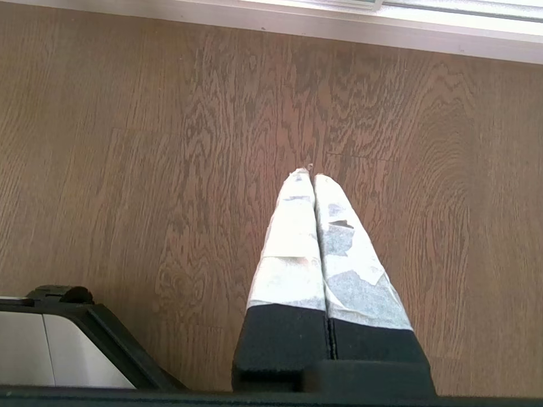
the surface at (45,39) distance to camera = 720 mm.
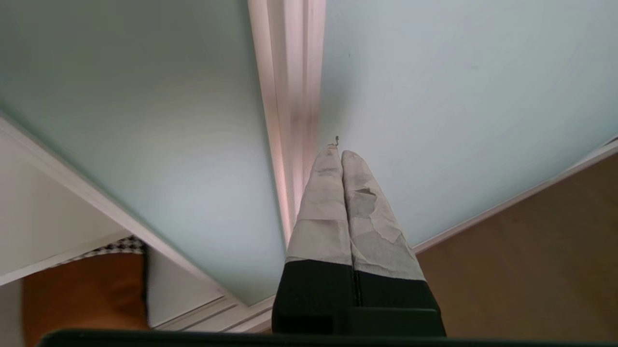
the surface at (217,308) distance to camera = 752 mm.
